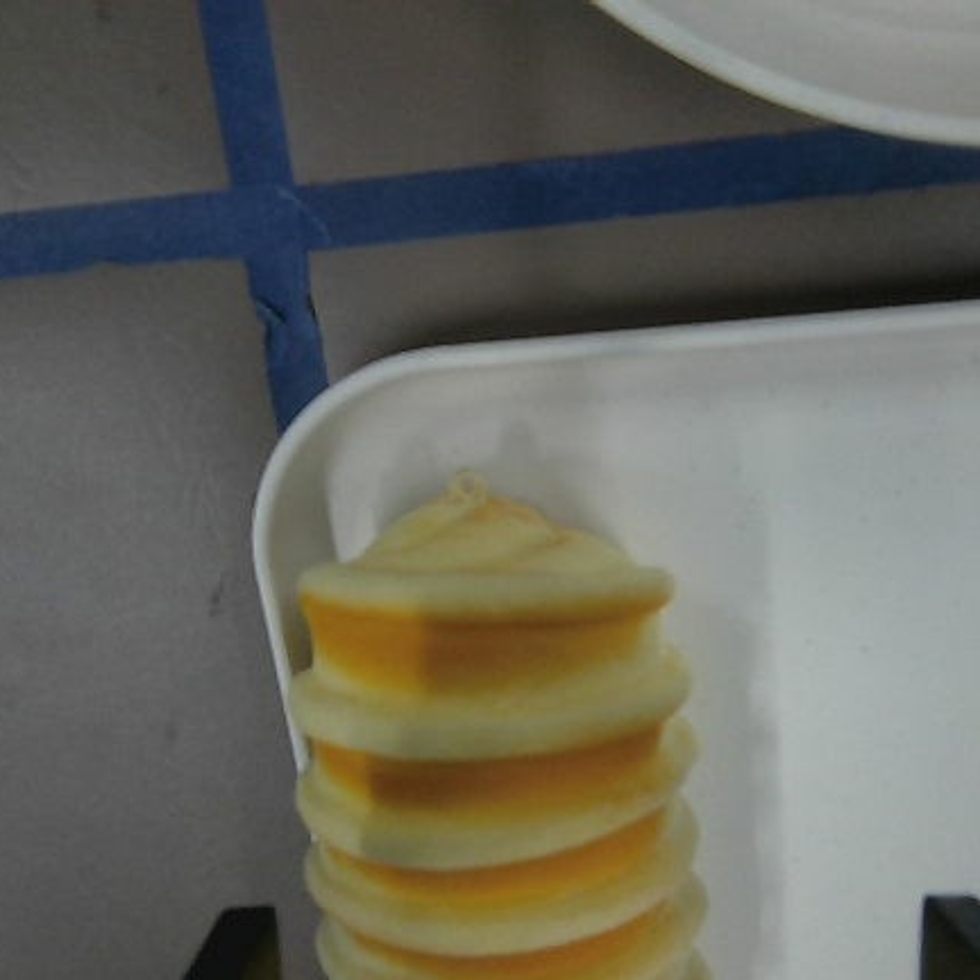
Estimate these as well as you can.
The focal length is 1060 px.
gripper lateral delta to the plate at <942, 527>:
6.1 cm to the right
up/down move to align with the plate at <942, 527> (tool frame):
5.8 cm up
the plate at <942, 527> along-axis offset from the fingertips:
2.7 cm
